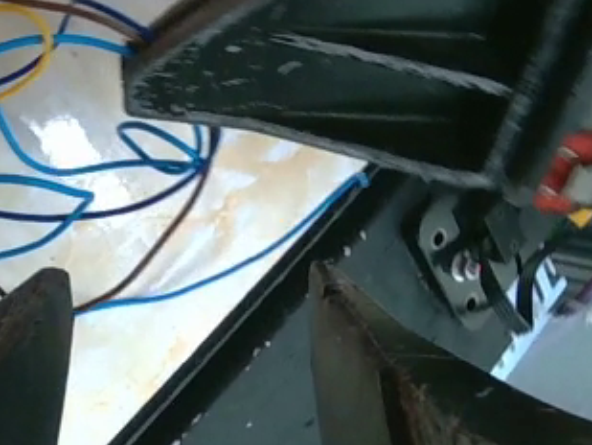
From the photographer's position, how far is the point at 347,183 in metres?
0.303

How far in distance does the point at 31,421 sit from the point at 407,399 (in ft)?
0.184

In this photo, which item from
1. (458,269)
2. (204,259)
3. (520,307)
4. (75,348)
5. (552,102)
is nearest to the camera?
(552,102)

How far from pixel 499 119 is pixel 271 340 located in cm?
15.7

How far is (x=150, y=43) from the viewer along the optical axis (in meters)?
0.154

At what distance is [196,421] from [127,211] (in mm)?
83

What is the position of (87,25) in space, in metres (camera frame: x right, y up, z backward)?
(-0.062, 0.059, -0.217)

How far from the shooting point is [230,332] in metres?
0.275

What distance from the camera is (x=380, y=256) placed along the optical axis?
317 mm

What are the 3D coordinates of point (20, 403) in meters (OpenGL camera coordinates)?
(-0.038, -0.025, -0.100)

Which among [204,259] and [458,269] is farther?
[458,269]

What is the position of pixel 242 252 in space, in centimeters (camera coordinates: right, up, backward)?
(-2.0, -1.1, -27.2)

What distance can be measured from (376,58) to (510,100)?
0.026 m

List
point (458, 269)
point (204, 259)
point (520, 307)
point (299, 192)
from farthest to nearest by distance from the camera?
point (520, 307), point (458, 269), point (299, 192), point (204, 259)

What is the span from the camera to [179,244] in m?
0.253

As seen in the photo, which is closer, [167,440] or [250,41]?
[250,41]

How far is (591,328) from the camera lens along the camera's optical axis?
438 millimetres

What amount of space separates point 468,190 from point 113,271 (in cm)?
16.9

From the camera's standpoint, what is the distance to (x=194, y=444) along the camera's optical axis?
27.0cm

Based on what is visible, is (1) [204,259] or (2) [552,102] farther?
(1) [204,259]

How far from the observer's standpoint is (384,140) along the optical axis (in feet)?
0.535

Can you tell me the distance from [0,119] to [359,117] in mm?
106

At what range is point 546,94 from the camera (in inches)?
5.59
